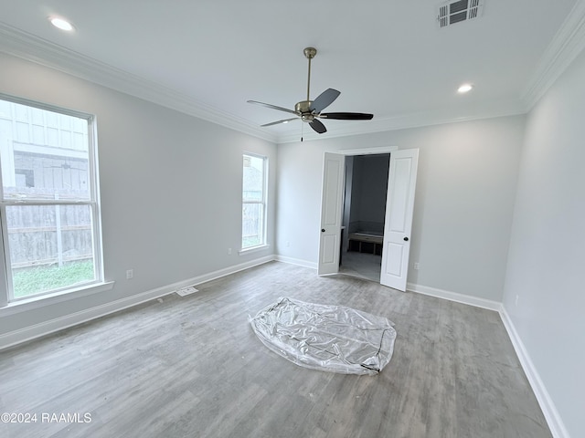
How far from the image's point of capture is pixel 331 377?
6.61ft

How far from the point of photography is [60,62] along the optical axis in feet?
7.68

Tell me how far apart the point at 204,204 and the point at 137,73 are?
1901mm

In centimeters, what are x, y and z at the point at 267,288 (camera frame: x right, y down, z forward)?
(-41, 114, 384)

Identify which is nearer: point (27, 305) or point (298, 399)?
point (298, 399)

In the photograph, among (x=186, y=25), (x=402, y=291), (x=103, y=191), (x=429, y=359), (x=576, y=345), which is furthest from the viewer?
(x=402, y=291)

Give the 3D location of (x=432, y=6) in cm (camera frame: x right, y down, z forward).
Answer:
(98, -148, 163)

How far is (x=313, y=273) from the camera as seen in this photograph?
4727mm

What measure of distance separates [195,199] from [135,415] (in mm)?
2760

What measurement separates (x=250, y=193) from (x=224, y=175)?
0.87 m

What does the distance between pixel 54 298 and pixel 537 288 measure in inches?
187

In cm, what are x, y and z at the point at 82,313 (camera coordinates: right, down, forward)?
(-238, 107, 267)

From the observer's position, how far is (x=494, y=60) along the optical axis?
225cm

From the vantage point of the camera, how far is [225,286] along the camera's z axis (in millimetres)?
3877

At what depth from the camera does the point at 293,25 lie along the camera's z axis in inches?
73.4

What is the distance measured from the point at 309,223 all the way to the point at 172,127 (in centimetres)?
301

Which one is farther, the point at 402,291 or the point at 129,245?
the point at 402,291

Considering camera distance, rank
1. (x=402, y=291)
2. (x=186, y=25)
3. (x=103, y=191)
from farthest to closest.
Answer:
(x=402, y=291), (x=103, y=191), (x=186, y=25)

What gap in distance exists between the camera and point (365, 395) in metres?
1.84

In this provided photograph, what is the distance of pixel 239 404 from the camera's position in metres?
1.72

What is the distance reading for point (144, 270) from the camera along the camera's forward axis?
3.20 m

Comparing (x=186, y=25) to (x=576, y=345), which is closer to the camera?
(x=576, y=345)

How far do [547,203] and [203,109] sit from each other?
14.1ft
